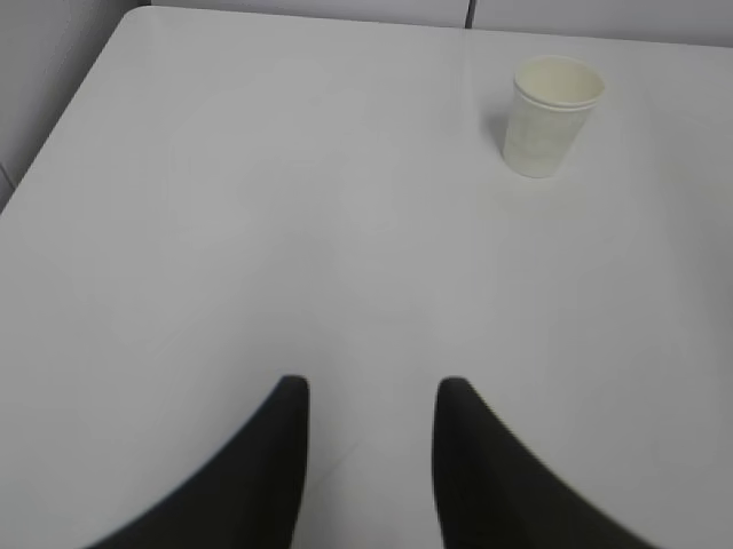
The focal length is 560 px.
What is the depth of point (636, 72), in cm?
62.9
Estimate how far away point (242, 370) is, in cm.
37.2
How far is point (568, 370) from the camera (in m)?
0.384
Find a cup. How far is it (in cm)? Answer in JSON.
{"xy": [558, 90], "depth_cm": 50.3}
